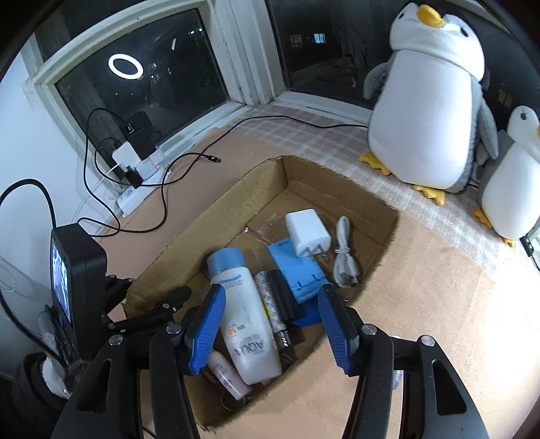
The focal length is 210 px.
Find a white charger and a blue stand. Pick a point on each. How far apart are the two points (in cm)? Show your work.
White charger: at (307, 233), depth ≈ 20.6 cm
Blue stand: at (297, 270), depth ≈ 20.7 cm
Difference across the image ≈ 3.9 cm
Depth difference = 20.7 − 20.6 = 0.1 cm
Distance = √(difference across the image² + depth difference²) = √(3.9² + 0.1²) = 3.9 cm
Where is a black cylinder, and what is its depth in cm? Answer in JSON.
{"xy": [281, 297], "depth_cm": 18.9}
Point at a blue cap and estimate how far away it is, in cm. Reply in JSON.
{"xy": [226, 261], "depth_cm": 21.6}
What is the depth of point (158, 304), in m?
0.181
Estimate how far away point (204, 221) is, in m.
0.222
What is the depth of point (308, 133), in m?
0.369
